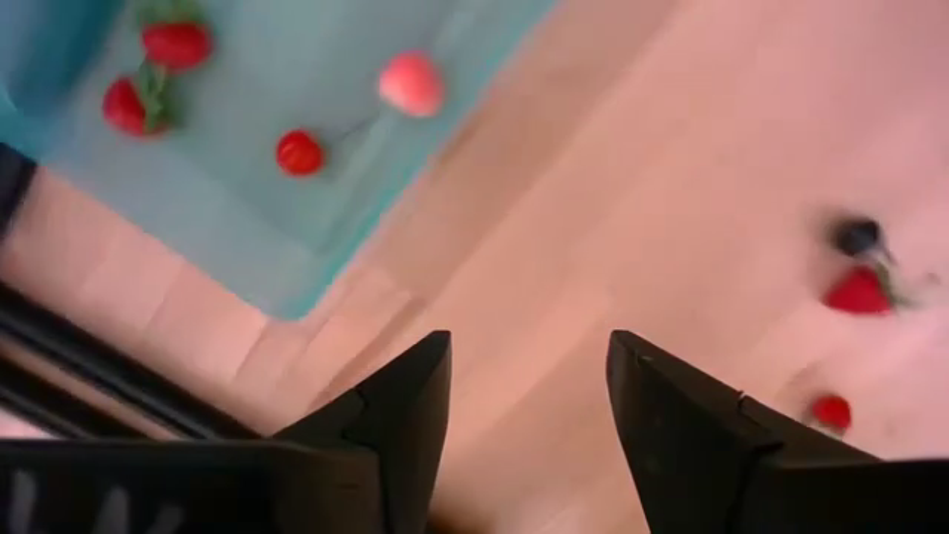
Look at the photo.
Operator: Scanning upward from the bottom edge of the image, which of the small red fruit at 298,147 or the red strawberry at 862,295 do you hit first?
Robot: the red strawberry
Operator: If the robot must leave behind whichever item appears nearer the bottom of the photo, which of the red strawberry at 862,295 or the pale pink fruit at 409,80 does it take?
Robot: the pale pink fruit
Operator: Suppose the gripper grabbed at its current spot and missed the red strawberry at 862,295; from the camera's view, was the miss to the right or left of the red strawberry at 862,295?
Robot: left
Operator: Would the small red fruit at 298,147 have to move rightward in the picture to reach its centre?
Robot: yes
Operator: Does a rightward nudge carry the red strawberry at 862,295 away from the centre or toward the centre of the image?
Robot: away from the centre
